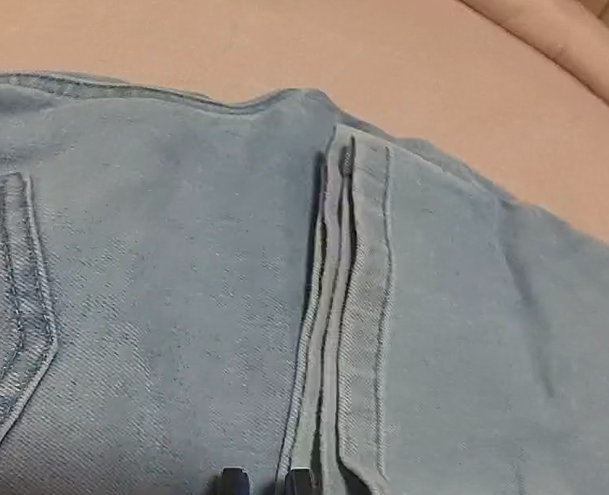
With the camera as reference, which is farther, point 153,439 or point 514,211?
point 514,211

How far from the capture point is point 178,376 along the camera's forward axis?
0.114 m

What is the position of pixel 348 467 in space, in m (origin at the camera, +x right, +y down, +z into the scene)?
(0.012, 0.055, 0.117)

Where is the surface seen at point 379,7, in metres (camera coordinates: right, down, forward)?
(0.070, -0.225, 0.417)

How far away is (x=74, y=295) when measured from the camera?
110mm

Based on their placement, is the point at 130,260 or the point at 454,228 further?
the point at 454,228

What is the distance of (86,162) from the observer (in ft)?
0.438

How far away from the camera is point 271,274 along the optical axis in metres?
0.145

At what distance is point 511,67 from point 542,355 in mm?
429

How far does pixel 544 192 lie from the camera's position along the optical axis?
1.016 ft

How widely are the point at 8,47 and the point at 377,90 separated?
202 millimetres

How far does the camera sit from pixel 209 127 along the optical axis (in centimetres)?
16.5

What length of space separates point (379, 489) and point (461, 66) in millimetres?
388

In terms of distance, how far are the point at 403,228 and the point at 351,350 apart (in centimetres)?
5.2

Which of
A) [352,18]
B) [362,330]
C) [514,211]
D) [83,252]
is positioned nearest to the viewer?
[83,252]

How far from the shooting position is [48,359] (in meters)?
0.099

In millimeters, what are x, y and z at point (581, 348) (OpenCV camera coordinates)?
(122, 38, 190)

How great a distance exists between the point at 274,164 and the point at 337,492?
107 millimetres

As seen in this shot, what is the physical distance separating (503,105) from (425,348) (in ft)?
1.031

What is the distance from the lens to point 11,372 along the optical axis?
0.094 meters

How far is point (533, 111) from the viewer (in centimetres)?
42.5

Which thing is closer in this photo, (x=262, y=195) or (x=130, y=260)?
(x=130, y=260)

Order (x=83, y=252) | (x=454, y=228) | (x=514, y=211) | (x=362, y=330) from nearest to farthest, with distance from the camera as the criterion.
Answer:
(x=83, y=252)
(x=362, y=330)
(x=454, y=228)
(x=514, y=211)
